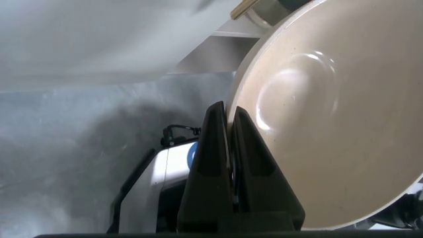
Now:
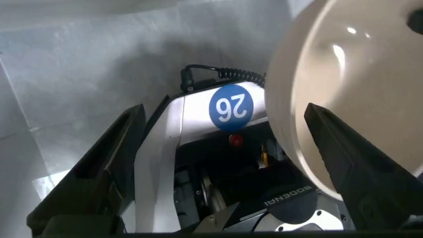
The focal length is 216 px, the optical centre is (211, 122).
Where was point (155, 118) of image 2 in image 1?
[143, 168]
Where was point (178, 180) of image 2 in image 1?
[159, 224]
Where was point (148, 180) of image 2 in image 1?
[132, 225]
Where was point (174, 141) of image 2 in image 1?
[159, 186]
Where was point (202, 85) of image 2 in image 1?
[179, 141]
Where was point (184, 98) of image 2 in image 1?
[167, 150]
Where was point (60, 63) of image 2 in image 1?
[43, 121]
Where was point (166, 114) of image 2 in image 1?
[153, 163]
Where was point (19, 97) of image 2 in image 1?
out of view
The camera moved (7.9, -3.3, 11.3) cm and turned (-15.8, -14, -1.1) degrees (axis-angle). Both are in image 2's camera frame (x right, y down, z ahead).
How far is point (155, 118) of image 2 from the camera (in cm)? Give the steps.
Match in image 1: (143, 168)
Lens distortion: small
Corrected for the turn = (143, 168) rotated by (15.8, 14, 1.1) degrees = (199, 106)
Parallax in x = 199 - 155 = 44 px
Pixels from centre = 199 - 211 = -12 px
Depth = (focal length × move right - pixels from centre × move ahead) / parallax = (216 × 7.9 - (-12) × 11.3) / 44 = (1706.4 - (-135.6)) / 44 = 1842 / 44 = 41.9 cm
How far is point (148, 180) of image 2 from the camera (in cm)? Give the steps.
Match in image 1: (132, 225)
Lens distortion: small
Corrected for the turn = (132, 225) rotated by (15.8, 14, 1.1) degrees = (191, 154)
Parallax in x = 191 - 148 = 43 px
Pixels from centre = 191 - 211 = -20 px
Depth = (focal length × move right - pixels from centre × move ahead) / parallax = (216 × 7.9 - (-20) × 11.3) / 43 = (1706.4 - (-226)) / 43 = 1932.4 / 43 = 44.9 cm
